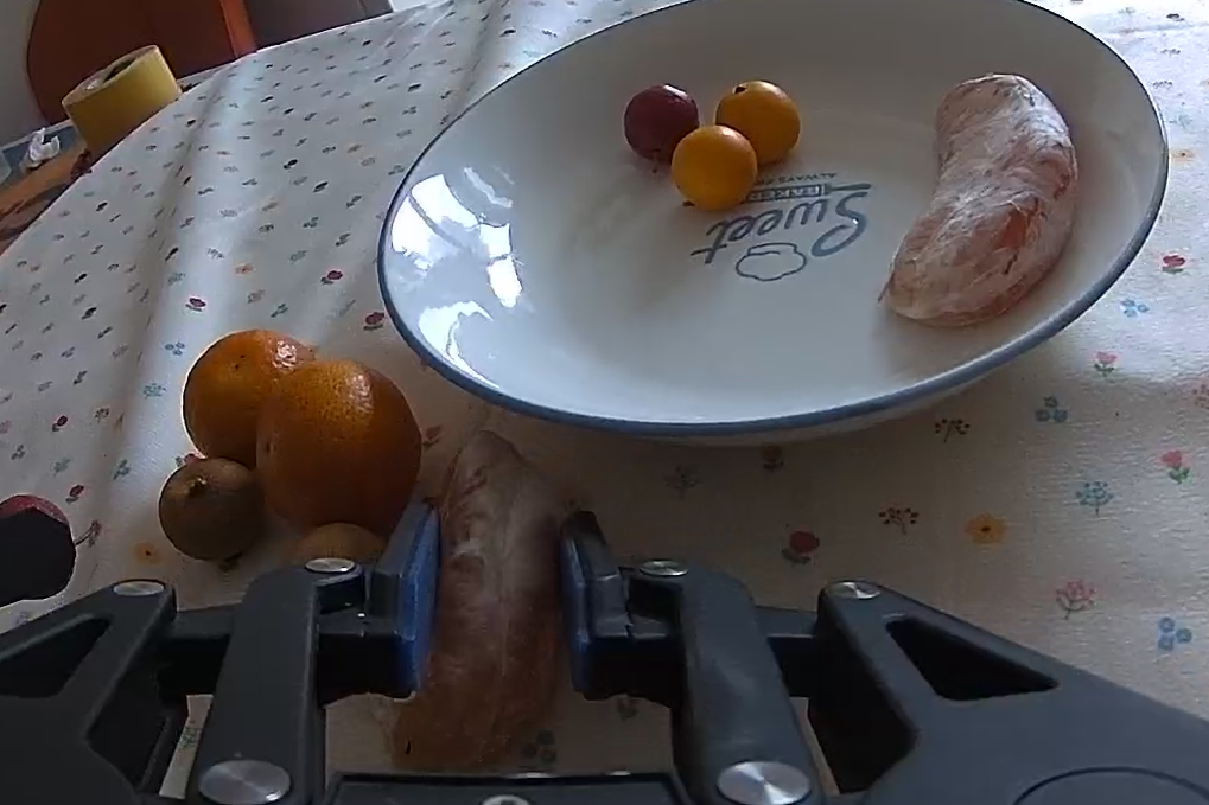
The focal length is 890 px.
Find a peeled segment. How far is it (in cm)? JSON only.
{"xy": [997, 225], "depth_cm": 17.3}
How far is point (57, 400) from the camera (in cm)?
31.4
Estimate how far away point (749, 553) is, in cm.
16.9
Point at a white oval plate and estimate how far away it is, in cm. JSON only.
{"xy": [548, 268], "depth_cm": 25.4}
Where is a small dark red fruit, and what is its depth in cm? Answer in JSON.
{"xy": [660, 113], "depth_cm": 27.5}
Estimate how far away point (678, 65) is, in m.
0.294
